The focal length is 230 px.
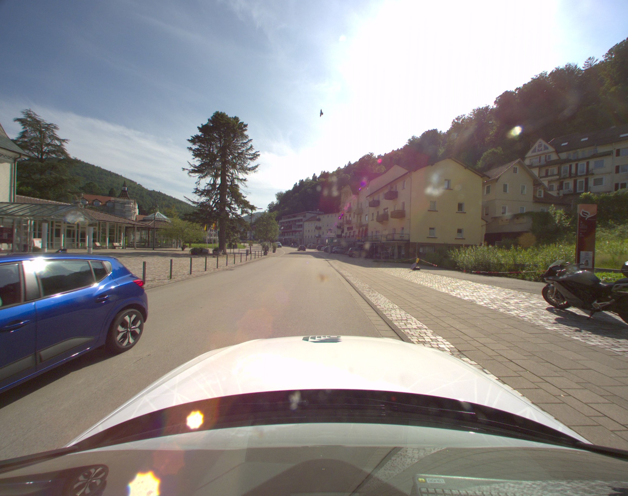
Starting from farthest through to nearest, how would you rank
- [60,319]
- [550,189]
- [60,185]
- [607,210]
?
[550,189], [60,185], [607,210], [60,319]

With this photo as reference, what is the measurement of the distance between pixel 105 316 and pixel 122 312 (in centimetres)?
28

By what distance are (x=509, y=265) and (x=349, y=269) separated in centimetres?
989

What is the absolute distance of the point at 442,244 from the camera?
3308cm

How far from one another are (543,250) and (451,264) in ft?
22.4

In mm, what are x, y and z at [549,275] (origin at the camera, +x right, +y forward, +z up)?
(5498, 5598, -689)

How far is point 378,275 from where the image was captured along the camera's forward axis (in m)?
12.8

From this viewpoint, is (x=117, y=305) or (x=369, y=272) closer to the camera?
(x=117, y=305)

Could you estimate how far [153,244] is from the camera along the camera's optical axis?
39053mm

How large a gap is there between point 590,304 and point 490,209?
41257 mm

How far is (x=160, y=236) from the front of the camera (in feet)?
131

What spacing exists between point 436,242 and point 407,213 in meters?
5.74

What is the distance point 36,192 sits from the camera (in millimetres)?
33994

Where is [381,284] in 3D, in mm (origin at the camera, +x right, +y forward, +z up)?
(2651, 9849, -1564)

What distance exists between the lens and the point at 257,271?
49.9ft

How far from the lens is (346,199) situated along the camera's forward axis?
6757 centimetres

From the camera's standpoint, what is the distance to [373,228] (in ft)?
153

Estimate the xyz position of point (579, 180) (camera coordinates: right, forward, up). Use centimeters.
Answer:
(4932, 4445, 1233)

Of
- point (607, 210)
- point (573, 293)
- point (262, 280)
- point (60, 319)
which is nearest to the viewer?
point (60, 319)

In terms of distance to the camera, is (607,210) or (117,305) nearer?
(117,305)

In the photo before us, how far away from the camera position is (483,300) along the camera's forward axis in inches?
263

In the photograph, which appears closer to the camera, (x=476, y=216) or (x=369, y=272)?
(x=369, y=272)

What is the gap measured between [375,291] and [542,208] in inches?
1862
